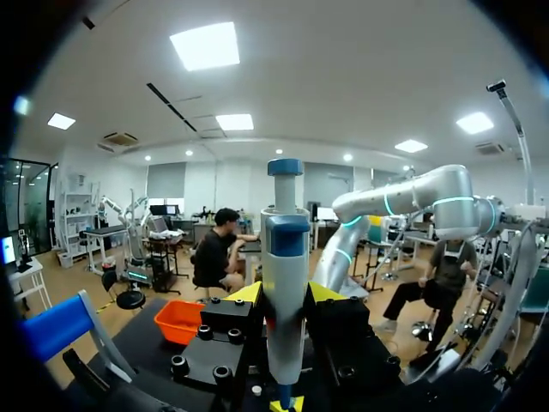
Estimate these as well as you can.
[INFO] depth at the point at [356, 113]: 235 cm
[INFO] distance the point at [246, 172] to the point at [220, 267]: 398 cm
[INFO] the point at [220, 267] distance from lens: 158 cm
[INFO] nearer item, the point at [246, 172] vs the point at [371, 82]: The point at [371, 82]
